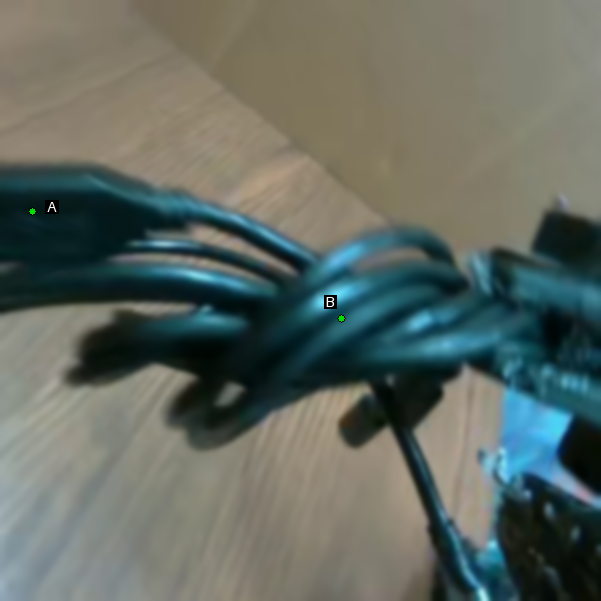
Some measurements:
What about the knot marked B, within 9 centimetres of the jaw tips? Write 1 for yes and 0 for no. 1
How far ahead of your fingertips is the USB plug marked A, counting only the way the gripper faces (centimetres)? 2.0 centimetres
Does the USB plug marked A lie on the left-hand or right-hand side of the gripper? Left
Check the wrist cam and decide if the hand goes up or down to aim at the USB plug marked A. Up
